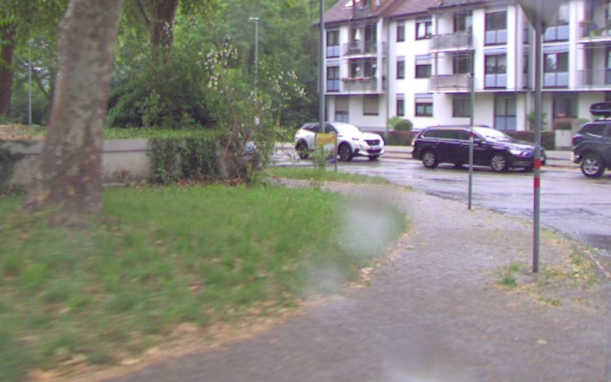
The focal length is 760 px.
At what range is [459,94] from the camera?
5364 centimetres

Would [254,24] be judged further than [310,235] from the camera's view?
Yes

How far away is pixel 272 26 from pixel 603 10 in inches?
1103

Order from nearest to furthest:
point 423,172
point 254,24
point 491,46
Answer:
1. point 423,172
2. point 491,46
3. point 254,24

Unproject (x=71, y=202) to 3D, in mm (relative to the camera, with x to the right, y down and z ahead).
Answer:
(-2428, 129, 7631)

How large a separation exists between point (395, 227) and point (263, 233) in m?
2.60

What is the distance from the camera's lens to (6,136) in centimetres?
1437

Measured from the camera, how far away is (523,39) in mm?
48356

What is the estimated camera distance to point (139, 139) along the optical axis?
47.8 ft

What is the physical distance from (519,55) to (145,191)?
3995cm

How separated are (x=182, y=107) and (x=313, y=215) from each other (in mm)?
7688

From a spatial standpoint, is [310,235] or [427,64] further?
[427,64]

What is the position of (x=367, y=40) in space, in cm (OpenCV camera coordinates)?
(479, -1142, 6015)

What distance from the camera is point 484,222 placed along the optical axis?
40.8 ft

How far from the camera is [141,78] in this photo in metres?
17.5

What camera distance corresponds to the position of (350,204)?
12.5 metres

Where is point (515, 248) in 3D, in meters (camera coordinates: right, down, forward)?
(2.52, 0.65, 9.89)

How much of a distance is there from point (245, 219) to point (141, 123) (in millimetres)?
8062

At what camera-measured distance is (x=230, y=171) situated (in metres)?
16.0

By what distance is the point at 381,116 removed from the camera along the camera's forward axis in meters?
59.4

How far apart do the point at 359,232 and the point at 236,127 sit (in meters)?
6.53

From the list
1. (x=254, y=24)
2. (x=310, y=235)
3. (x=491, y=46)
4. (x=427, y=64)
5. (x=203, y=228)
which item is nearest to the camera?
(x=203, y=228)

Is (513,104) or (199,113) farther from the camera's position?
(513,104)
